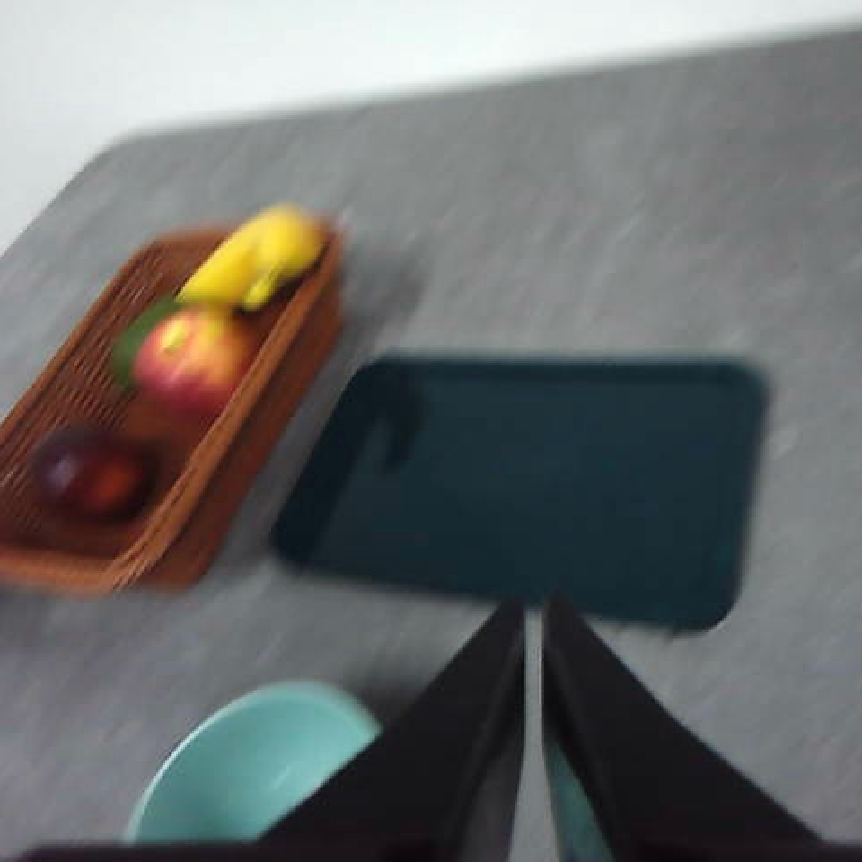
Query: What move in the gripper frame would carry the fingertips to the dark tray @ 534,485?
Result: 0.2 centimetres to the right, 11.6 centimetres down, 29.5 centimetres forward
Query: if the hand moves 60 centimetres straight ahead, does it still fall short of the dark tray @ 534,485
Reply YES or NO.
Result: NO
